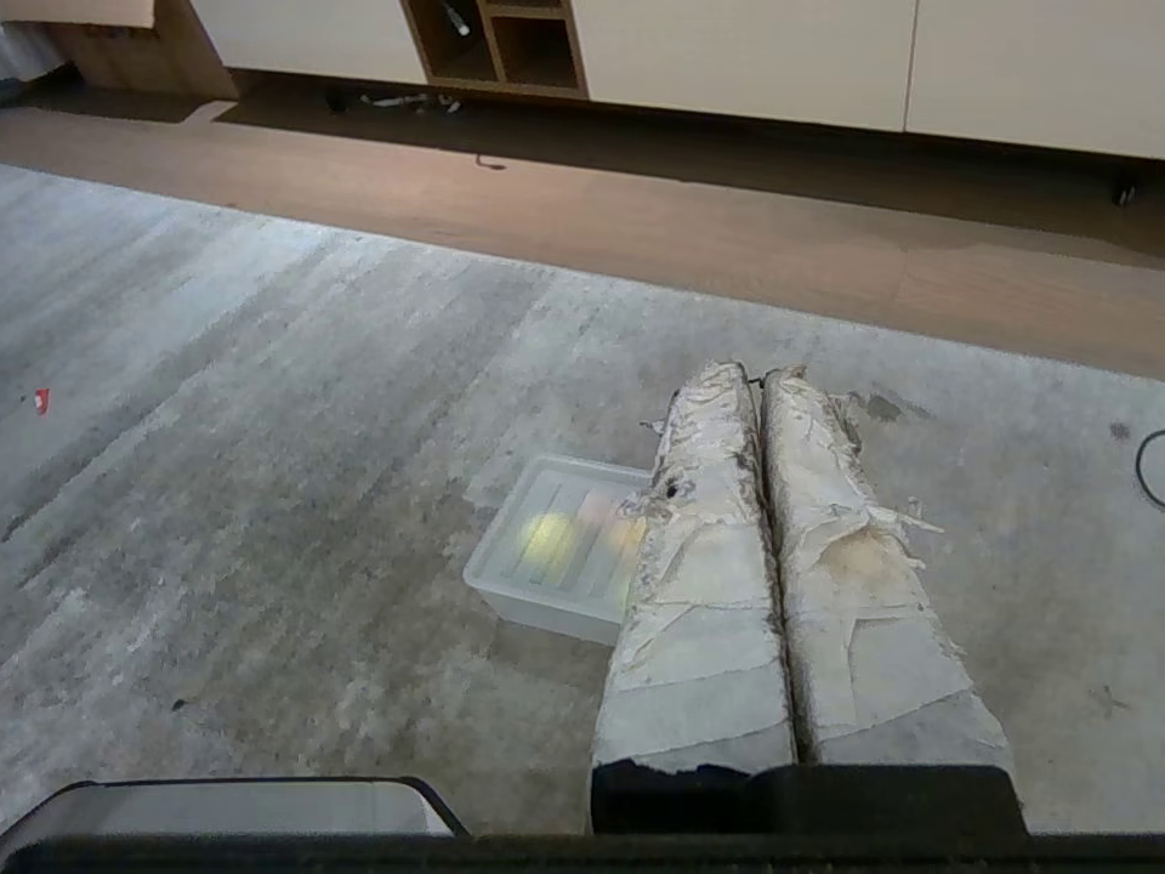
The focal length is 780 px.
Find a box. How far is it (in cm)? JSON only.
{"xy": [539, 605], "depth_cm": 74.6}
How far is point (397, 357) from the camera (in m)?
1.14
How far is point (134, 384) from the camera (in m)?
1.16
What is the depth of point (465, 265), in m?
1.29
